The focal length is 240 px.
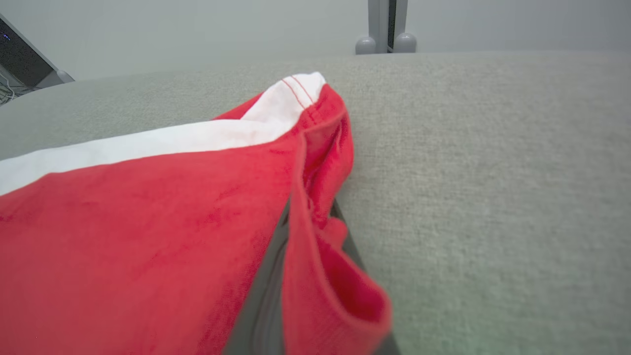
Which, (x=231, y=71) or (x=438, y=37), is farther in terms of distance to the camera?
(x=438, y=37)

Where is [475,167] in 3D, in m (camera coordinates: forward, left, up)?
(0.112, -0.076, 0.003)

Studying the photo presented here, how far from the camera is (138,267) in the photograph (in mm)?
94

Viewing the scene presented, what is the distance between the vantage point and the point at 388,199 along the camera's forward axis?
11.0 cm

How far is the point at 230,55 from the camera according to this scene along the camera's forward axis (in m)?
0.541

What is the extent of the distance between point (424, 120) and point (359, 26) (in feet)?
1.247

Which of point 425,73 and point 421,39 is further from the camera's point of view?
point 421,39

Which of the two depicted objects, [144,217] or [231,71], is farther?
[231,71]

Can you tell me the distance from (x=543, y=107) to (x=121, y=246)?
221 mm

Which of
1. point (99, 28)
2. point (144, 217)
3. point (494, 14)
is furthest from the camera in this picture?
point (99, 28)

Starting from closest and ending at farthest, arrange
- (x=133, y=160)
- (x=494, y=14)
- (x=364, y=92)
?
(x=133, y=160)
(x=364, y=92)
(x=494, y=14)

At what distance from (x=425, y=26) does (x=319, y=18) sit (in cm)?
18.7

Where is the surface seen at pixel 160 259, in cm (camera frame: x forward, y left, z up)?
(9.5, 6.0, -3.4)

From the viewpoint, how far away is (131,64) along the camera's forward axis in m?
0.635

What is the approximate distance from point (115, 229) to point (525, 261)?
0.167 meters

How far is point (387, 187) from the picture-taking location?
114 mm

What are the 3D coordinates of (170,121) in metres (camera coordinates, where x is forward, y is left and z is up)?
(0.191, 0.113, 0.041)

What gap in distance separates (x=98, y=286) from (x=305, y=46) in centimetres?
49.8

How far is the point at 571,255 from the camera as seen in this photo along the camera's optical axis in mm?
83

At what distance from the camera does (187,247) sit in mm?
97

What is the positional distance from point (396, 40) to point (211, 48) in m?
0.393

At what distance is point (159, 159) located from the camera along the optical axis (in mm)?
131

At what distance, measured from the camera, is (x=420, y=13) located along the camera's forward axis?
402 mm
